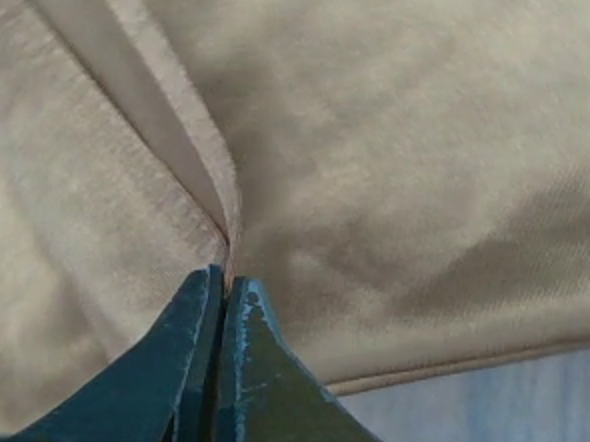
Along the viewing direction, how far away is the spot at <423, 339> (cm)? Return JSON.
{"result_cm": 20.3}

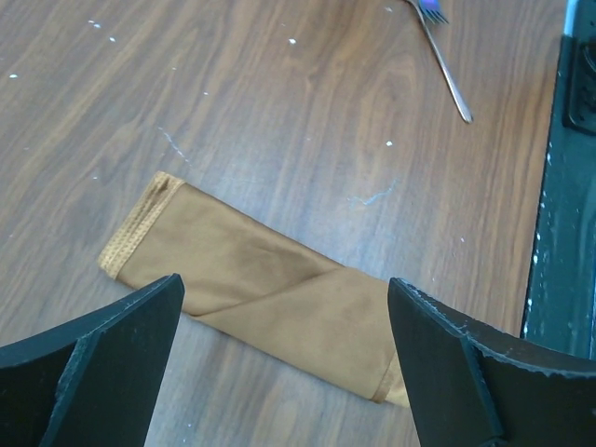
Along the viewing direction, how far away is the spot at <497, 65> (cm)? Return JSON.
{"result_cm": 39.7}

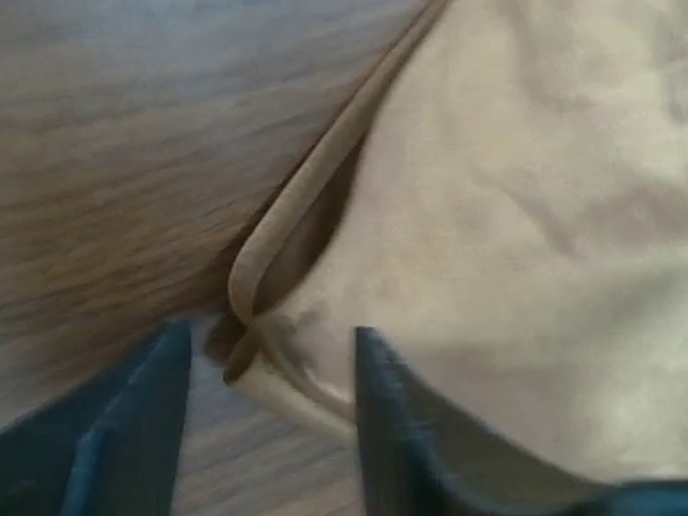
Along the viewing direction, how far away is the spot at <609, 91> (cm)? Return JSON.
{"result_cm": 20.4}

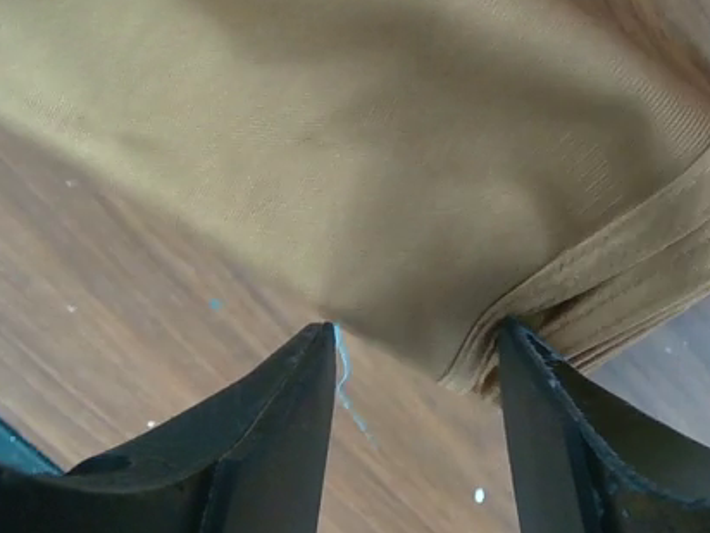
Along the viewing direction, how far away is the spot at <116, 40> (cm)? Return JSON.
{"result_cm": 14.1}

